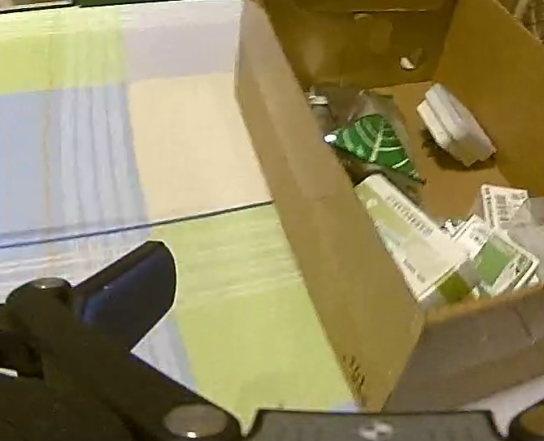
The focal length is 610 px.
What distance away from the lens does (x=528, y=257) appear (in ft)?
1.203

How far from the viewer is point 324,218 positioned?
0.355 m

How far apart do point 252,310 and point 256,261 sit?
0.138 ft

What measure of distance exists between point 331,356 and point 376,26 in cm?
30.3

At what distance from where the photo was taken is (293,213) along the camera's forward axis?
16.55 inches

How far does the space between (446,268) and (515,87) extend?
0.762ft

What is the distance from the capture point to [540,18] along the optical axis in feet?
2.953

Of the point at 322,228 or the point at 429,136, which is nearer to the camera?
the point at 322,228

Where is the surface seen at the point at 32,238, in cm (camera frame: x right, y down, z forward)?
(-17.6, 1.9, 42.4)

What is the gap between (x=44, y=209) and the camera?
0.443 metres

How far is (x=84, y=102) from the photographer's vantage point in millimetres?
528

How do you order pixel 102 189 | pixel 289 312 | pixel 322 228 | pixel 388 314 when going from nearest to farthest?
1. pixel 388 314
2. pixel 322 228
3. pixel 289 312
4. pixel 102 189

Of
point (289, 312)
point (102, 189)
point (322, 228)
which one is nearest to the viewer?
point (322, 228)

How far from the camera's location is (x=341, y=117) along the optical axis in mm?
479

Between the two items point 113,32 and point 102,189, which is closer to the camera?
point 102,189

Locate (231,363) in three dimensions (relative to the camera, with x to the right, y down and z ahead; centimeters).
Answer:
(-2.7, 9.1, 37.9)

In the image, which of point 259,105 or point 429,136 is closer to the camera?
point 259,105

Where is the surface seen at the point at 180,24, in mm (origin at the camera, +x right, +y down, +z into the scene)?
(-103, -207, 628)

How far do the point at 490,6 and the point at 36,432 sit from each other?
0.515m

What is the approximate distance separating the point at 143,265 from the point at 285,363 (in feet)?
0.871

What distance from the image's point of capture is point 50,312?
9.2cm

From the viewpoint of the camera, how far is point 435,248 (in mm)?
338

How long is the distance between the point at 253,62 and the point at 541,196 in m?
0.251
